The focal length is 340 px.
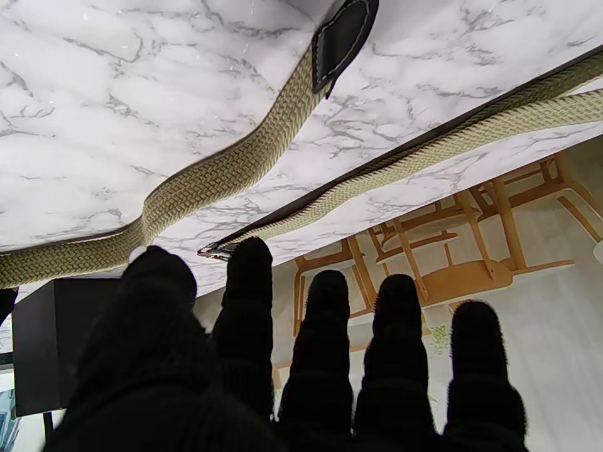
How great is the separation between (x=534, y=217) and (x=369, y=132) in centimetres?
47.9

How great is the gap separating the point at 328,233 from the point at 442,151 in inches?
9.29

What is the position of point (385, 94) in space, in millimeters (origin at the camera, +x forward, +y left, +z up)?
(218, -54, 83)

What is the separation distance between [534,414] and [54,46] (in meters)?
0.670

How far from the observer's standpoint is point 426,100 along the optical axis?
0.233m

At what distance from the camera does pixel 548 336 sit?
514mm

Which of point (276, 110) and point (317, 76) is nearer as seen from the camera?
point (317, 76)

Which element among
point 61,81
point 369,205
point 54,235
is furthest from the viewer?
point 369,205

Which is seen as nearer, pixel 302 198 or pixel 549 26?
pixel 549 26

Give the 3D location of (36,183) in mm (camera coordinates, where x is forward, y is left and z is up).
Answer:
(224, 169, 27)

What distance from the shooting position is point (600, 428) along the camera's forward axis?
453 mm

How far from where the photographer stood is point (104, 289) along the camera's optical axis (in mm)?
446

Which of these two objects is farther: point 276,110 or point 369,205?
point 369,205

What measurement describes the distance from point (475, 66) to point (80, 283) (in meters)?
0.467

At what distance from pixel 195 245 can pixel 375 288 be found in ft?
1.230

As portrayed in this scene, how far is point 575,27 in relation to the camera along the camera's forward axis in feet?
0.643

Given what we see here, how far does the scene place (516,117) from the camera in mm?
246

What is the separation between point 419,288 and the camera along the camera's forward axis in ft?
2.041

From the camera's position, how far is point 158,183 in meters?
0.260

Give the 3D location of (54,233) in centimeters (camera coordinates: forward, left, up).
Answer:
(29.8, 21.0, -0.6)

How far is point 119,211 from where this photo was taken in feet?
0.941

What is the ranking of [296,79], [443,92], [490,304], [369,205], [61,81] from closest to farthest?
[61,81]
[296,79]
[443,92]
[369,205]
[490,304]

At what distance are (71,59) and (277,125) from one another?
10.3 cm
